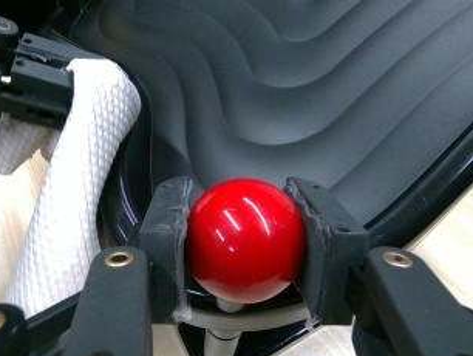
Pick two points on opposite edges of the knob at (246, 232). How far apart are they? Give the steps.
Actual span ≈ 2.8 cm
Edges: (246, 178), (246, 302)
Span in the image = 302 − 178 = 124 px
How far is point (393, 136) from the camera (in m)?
0.120
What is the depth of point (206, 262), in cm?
7.2
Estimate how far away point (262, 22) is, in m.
0.171
